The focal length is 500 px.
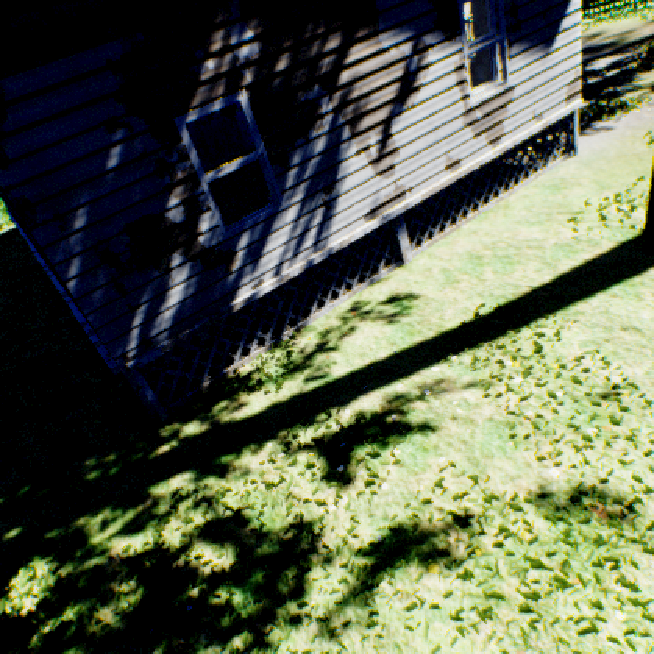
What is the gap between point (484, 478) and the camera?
486 cm

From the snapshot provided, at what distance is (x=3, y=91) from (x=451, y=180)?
6698mm

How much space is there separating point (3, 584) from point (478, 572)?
16.8 feet

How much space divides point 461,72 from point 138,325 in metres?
6.59

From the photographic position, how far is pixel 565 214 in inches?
351

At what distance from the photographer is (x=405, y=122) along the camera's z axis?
26.8ft

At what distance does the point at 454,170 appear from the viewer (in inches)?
358

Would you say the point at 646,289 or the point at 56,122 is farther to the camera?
the point at 646,289

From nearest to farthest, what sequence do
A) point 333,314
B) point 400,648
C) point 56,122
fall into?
point 400,648 < point 56,122 < point 333,314

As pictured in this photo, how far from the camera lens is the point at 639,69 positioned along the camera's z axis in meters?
14.7

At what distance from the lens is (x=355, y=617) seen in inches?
160

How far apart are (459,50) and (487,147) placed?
1756mm

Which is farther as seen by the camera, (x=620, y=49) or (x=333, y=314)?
(x=620, y=49)

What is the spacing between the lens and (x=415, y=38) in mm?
7835

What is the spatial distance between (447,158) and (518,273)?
8.36 feet

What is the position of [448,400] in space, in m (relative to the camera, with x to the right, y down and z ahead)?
(1.43, 0.88, 5.90)

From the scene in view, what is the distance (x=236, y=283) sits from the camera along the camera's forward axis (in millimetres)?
7253

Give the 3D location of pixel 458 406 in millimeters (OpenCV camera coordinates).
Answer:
(1503, 931, 5773)

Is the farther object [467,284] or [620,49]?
[620,49]

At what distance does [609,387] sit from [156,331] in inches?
218

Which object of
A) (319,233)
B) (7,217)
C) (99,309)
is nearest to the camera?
(99,309)

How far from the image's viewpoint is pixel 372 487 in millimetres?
5140

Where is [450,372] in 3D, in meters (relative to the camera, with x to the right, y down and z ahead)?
(1.54, 0.58, 6.31)
